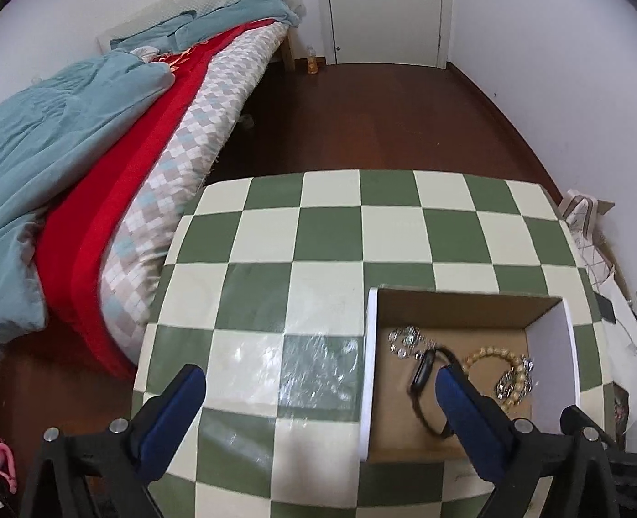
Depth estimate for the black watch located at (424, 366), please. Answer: 19.8 centimetres
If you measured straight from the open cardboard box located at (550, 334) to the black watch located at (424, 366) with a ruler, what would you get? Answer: 13.3 centimetres
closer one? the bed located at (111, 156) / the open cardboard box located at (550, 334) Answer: The open cardboard box
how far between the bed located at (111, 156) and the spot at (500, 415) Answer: 66.1 centimetres
